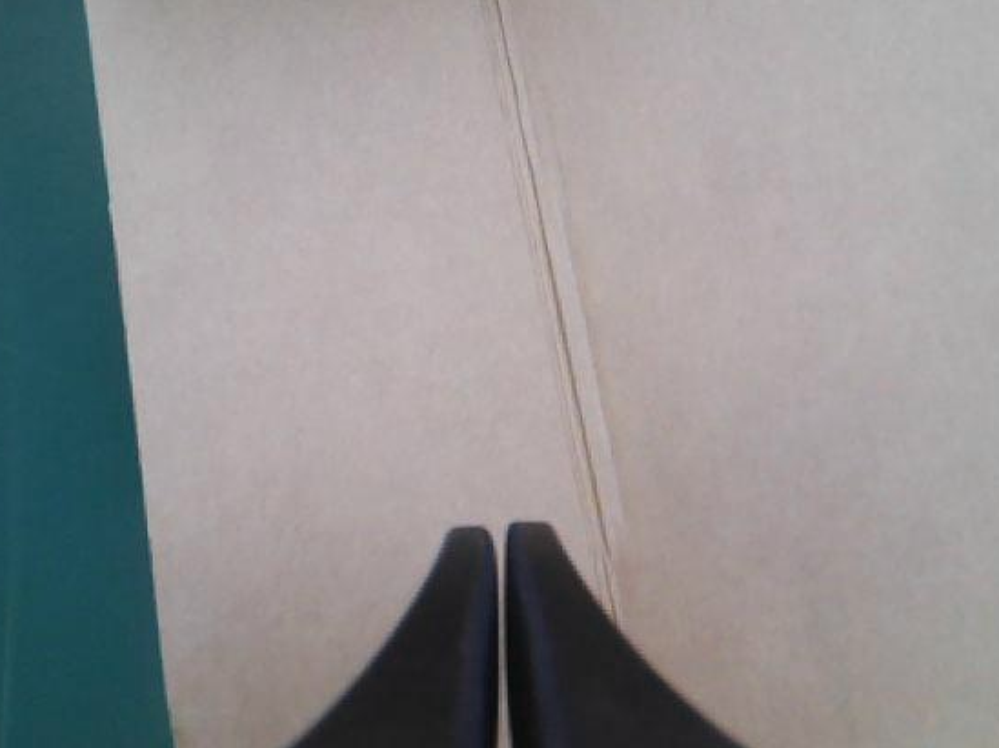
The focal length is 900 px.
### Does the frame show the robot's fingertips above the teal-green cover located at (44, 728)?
Yes.

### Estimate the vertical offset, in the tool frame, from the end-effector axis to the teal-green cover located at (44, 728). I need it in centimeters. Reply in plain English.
Looks like 10.1 cm down.

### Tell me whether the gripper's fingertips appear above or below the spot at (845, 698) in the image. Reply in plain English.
The gripper's fingertips appear above the spot at (845, 698) in the image.

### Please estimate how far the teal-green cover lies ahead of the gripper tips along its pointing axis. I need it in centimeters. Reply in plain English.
Estimated 8.5 cm.

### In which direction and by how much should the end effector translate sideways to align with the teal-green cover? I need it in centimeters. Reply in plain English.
About 11.6 cm to the left.

